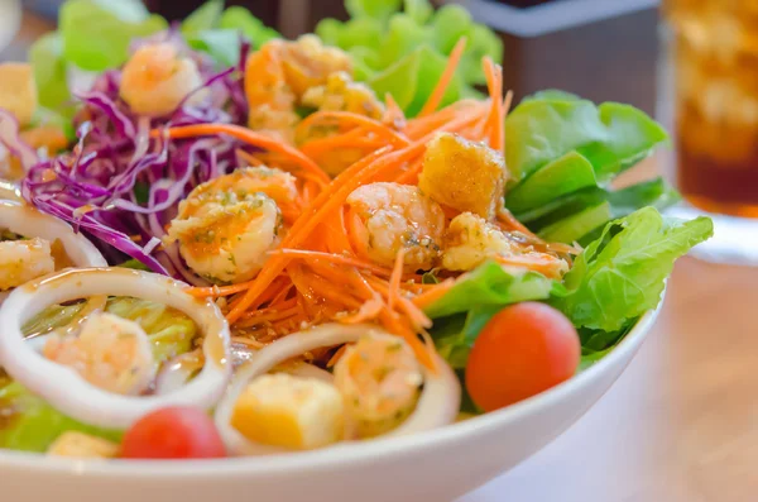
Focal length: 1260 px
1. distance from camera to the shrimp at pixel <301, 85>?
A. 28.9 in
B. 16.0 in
B.
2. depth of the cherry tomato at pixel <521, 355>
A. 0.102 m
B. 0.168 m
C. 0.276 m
C.
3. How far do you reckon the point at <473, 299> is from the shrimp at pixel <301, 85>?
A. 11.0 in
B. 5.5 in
B.
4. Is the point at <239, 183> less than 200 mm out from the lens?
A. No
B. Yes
A.
